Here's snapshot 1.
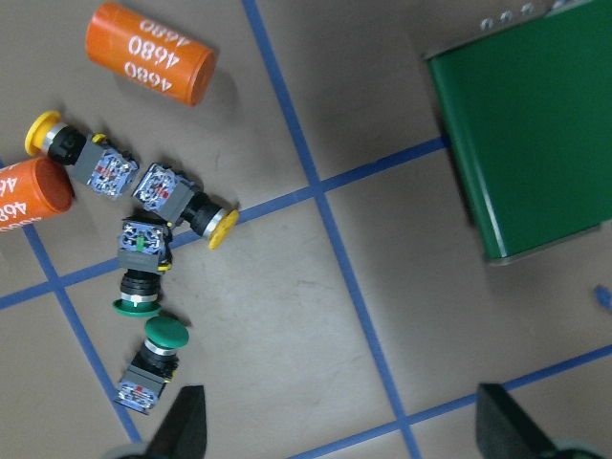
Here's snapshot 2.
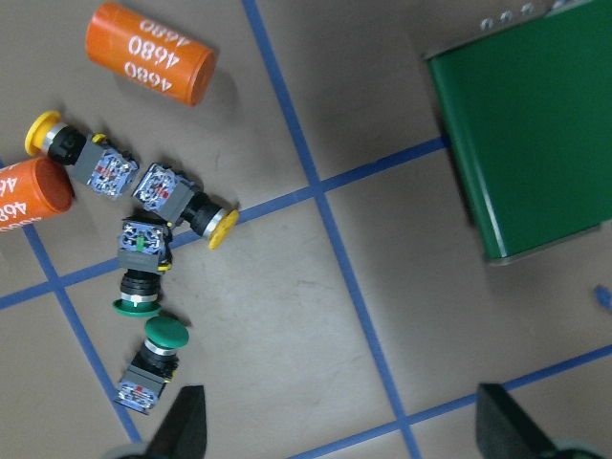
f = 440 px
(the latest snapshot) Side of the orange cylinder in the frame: left.
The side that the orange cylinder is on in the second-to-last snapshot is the left.
